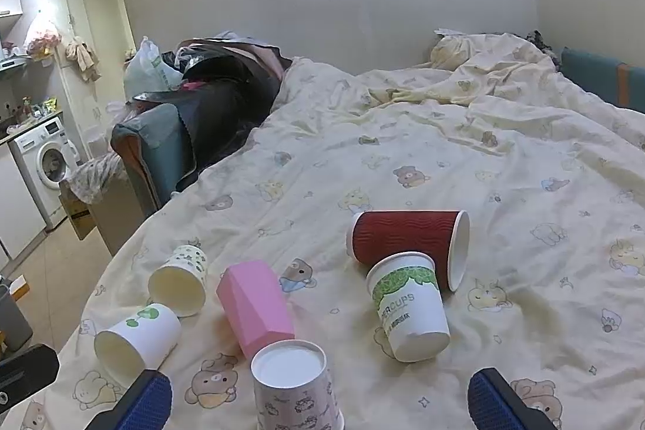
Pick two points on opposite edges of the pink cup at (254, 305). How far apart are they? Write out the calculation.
Actual span ≈ 5.9 cm
Edges: (227, 318), (282, 293)
Apparent span = √((282 - 227)² + (318 - 293)²) = 60 px
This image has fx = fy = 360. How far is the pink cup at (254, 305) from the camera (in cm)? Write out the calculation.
Distance = focal length × actual span / apparent span = 360 × 5.9 / 60 = 35.4 cm
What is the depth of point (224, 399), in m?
0.307
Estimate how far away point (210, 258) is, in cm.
48.8
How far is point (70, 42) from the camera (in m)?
2.070
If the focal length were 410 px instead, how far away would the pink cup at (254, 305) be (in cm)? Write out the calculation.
Distance = focal length × actual span / apparent span = 410 × 5.9 / 60 = 40.3 cm
